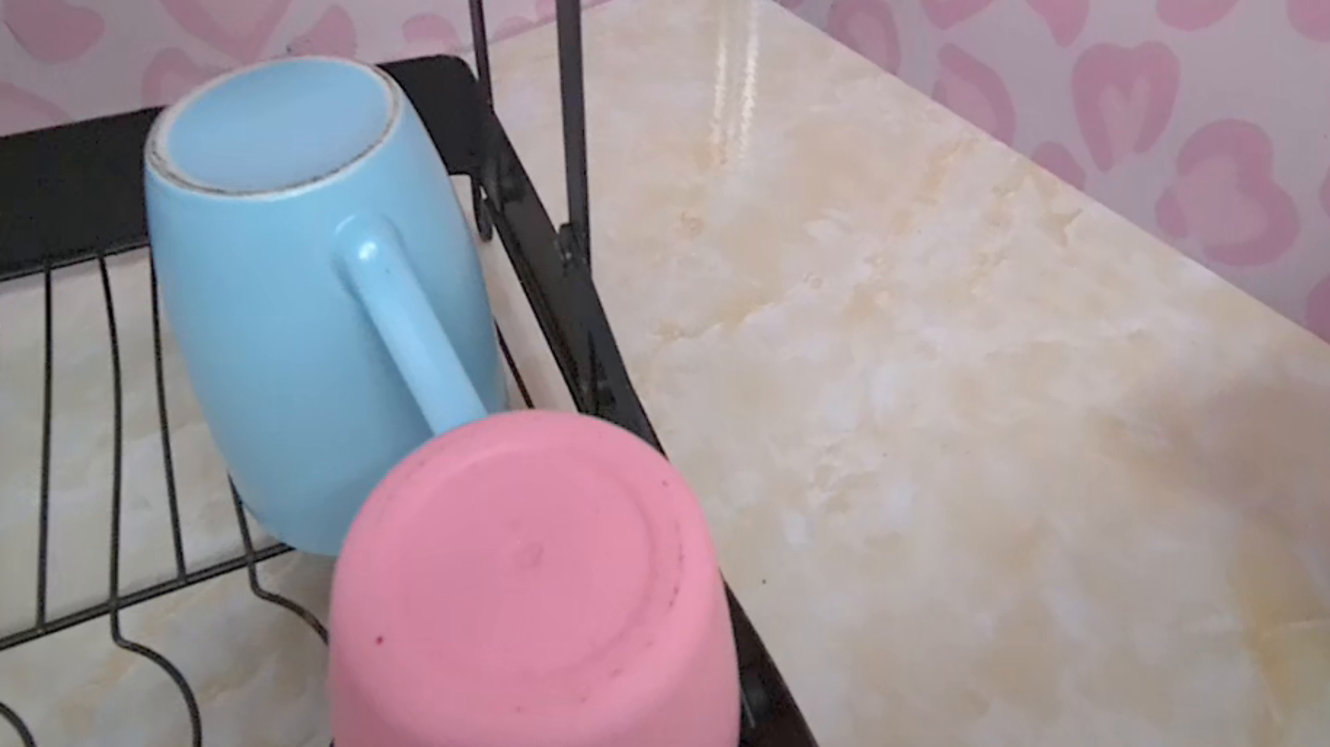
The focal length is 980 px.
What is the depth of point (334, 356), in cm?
22.3
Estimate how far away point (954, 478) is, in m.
0.325
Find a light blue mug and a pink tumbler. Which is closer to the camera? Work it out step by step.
Light blue mug: pixel (311, 238), depth ~ 21.0 cm
Pink tumbler: pixel (535, 699), depth ~ 13.6 cm
Compare the depths: 13.6 < 21.0
Answer: pink tumbler
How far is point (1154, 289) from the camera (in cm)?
38.8
